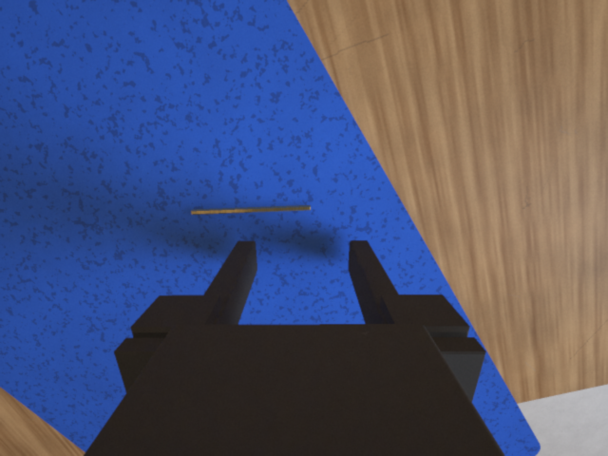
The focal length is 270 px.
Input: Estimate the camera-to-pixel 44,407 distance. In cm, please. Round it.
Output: Maybe 20 centimeters.
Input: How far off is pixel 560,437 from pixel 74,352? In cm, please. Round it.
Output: About 193 centimeters.
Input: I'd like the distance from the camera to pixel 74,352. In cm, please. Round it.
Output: The depth is 18 centimeters.
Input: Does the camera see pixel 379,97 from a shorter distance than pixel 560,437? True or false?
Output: true
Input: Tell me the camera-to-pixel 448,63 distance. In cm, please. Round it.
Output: It's about 13 centimeters away.
